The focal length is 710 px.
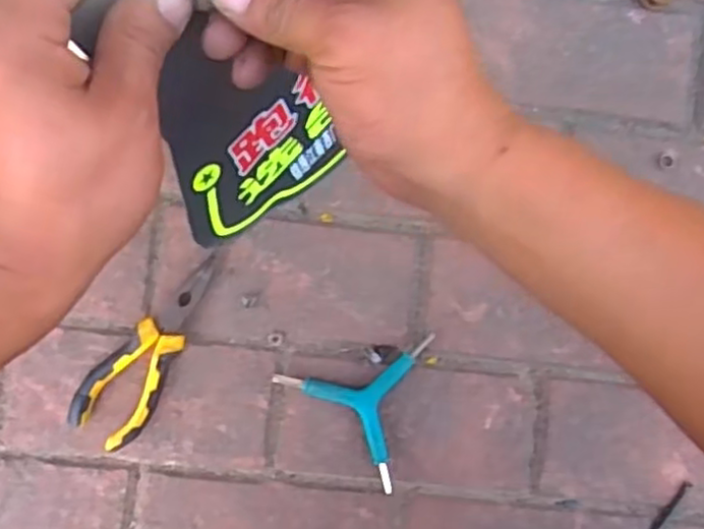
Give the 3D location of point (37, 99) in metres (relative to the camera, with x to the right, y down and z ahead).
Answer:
(-0.097, -0.051, 0.230)

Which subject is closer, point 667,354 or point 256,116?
point 667,354

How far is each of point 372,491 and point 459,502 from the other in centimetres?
6.6

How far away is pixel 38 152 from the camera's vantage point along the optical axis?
0.235 m

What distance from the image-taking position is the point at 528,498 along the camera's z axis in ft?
1.735

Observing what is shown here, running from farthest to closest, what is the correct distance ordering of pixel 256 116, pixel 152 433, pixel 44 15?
pixel 152 433 → pixel 256 116 → pixel 44 15

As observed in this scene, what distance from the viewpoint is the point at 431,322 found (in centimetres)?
53.3

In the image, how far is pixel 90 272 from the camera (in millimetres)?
259

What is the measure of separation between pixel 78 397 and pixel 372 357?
20.9cm

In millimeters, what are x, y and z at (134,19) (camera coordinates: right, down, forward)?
(-77, -88, 264)

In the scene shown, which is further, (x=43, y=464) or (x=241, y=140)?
(x=43, y=464)

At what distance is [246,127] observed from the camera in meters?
0.380

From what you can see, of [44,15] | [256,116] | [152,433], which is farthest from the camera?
[152,433]

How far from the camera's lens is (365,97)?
250mm

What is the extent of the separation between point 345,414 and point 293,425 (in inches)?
1.55

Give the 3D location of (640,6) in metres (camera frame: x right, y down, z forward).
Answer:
(0.222, -0.198, 0.539)

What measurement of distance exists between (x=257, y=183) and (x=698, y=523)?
1.351 feet

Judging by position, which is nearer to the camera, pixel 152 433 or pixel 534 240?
pixel 534 240

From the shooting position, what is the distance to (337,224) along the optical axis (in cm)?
54.1

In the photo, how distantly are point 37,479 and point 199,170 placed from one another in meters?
0.294

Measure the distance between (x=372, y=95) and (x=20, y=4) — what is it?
0.113m

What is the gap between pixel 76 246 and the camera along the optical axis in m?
0.251

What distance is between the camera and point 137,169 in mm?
256
